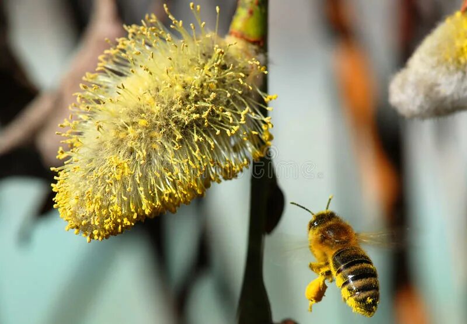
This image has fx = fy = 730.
How far is the bee located at (341, 263) from where the picture was taken?
1: 82 mm
2: 147 mm
=> 1: 82 mm
What is the longest dimension of the bee located at (341, 263)? In millimetres, please. A rough figure will do.
=> 15 mm
